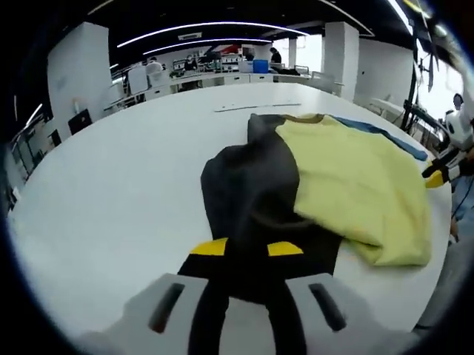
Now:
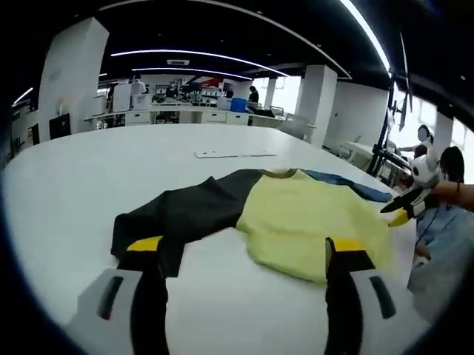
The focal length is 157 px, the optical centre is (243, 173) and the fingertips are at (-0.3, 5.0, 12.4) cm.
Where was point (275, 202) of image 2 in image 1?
[301, 145]
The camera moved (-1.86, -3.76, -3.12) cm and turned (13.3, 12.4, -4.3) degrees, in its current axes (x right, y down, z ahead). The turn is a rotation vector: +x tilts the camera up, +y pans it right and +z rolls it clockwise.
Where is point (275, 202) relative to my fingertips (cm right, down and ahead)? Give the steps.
In image 1: (301, 145)
Lens distortion: too large to triangulate
Depth by eye: about 29.1 cm
Right of the camera = (x - centre x) * depth / focal length = (275 - 243) * 29.1 / 157 = 5.9 cm
Down from the camera = (y - centre y) * depth / focal length = (202 - 173) * 29.1 / 157 = 5.4 cm
Offset = (right, down, depth) - fingertips = (5.9, 5.4, 29.1) - (-0.3, 5.0, 12.4) = (6.2, 0.4, 16.7) cm
Between the fingers? no
